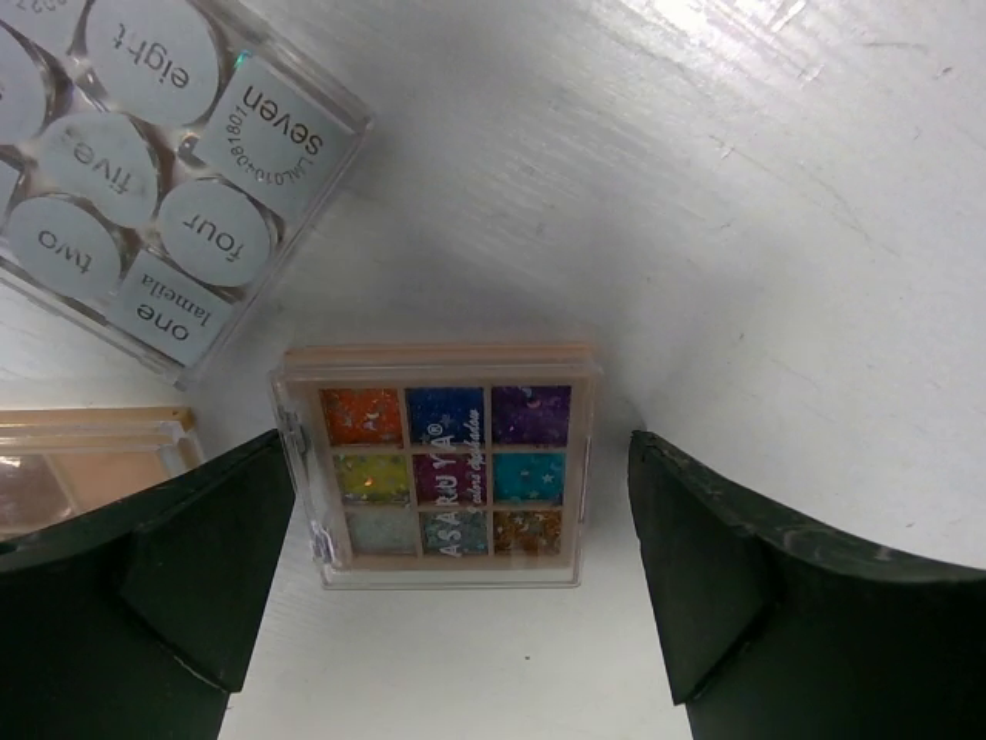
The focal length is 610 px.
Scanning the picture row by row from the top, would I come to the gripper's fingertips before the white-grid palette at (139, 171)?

no

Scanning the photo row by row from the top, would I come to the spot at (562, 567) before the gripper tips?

no

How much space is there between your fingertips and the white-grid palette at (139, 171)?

88 millimetres

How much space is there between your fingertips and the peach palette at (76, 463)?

93 millimetres

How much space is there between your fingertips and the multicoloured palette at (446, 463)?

7 millimetres

